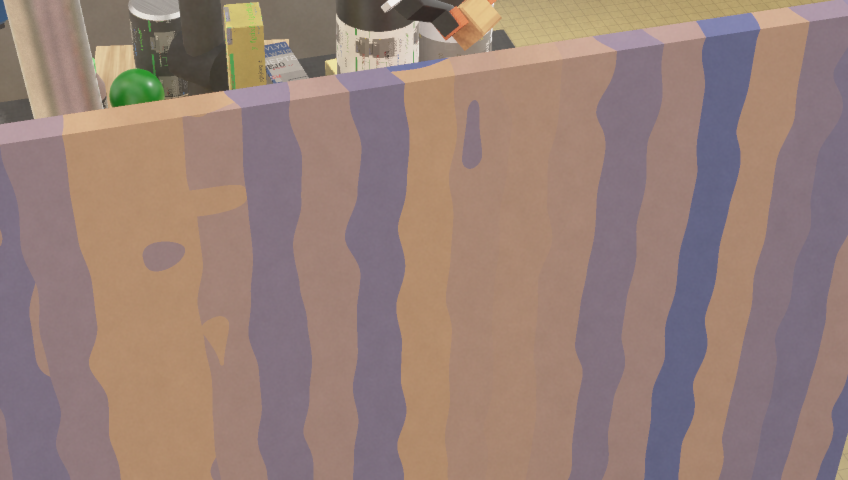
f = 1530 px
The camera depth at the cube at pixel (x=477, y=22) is 1.2m.
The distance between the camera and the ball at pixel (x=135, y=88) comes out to 1.7m.
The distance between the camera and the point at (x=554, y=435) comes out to 1.1m.
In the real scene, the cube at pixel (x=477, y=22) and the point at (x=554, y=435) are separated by 0.3m, point to point.
